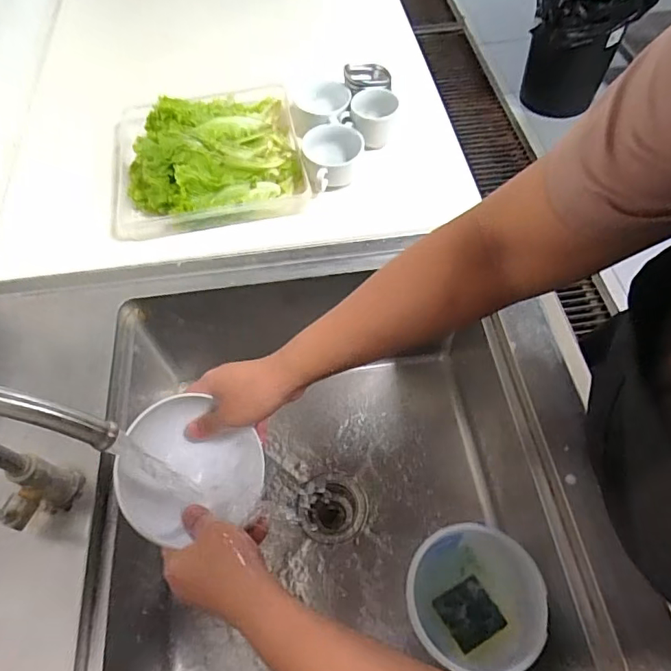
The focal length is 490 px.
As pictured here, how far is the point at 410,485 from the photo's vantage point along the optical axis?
2.678ft

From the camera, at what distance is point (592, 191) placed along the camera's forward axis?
0.872ft

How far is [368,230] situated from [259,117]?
296 mm

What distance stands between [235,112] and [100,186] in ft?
2.185

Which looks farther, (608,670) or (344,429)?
(344,429)

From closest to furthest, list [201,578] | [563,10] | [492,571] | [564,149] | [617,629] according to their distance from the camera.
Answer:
[564,149], [201,578], [617,629], [492,571], [563,10]

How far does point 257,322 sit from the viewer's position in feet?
2.429

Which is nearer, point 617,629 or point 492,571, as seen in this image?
point 617,629

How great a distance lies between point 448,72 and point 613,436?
2590 mm

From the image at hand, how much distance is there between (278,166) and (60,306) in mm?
394

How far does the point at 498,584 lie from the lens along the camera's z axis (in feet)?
2.198

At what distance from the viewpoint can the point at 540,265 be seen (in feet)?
1.079

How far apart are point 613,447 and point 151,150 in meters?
0.774

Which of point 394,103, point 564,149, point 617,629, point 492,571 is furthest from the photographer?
point 394,103

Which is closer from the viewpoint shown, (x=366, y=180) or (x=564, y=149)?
(x=564, y=149)

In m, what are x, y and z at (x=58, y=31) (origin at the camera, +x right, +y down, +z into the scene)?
(-0.756, -0.830, 1.336)

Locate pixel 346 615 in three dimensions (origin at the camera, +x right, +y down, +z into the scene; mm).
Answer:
(16, 408, 719)

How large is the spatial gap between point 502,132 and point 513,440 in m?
1.918

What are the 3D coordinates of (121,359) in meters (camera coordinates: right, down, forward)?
(-0.288, 0.033, 0.659)

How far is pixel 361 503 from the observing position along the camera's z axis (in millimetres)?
810

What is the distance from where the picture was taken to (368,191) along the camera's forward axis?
942 mm

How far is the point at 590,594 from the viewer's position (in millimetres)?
494

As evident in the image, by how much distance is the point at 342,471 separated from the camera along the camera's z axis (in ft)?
2.744
